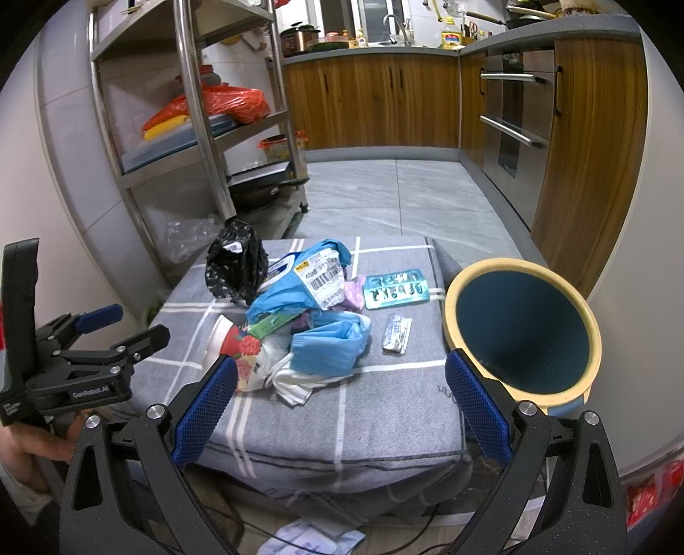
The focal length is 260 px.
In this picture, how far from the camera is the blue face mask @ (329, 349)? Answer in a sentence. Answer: The blue face mask @ (329, 349) sits 27.7 centimeters from the camera.
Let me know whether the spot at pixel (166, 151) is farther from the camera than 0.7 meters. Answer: nope
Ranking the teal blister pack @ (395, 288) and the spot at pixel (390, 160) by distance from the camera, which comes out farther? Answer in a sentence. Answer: Out of the teal blister pack @ (395, 288) and the spot at pixel (390, 160), the one further from the camera is the spot at pixel (390, 160).
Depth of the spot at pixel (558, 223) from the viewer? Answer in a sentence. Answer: The estimated depth of the spot at pixel (558, 223) from the camera is 51.2 centimeters.
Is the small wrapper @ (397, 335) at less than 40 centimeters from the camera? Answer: yep
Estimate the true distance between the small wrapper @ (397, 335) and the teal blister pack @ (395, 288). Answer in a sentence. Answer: From the small wrapper @ (397, 335) to the teal blister pack @ (395, 288) it is 9.0 centimeters.
